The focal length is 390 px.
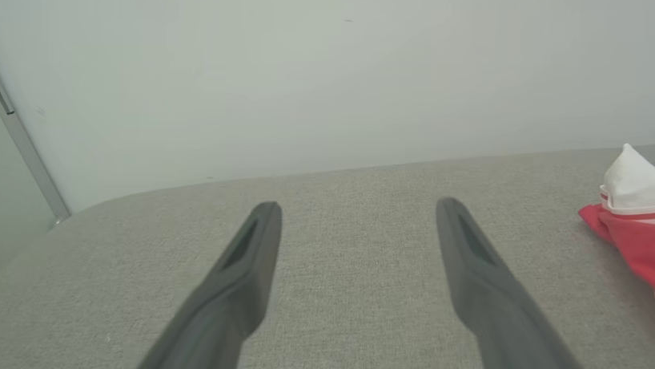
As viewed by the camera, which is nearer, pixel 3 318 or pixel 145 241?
pixel 3 318

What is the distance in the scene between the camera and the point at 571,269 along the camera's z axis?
0.860 ft

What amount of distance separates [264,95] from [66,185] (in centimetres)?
40.8

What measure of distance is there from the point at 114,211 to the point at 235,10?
0.318 metres

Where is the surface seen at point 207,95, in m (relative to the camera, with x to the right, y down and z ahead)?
(-0.185, -0.140, 0.641)

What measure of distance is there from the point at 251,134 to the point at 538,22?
0.477m

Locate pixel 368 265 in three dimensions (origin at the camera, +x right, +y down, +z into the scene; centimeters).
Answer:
(3.3, 6.3, 30.6)

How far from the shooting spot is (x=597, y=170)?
38.5cm

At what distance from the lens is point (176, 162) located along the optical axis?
70.0 cm

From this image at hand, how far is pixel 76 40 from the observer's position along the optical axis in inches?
24.41

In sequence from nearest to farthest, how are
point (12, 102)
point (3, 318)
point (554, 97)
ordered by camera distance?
point (3, 318) → point (554, 97) → point (12, 102)

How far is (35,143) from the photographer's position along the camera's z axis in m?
0.711

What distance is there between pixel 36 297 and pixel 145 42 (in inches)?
15.71

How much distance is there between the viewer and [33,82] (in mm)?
658

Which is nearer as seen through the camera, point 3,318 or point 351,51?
point 3,318

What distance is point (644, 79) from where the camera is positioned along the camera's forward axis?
1.814 ft

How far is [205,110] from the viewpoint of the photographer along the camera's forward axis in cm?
65.2

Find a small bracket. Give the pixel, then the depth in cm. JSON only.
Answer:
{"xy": [5, 103], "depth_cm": 66.3}
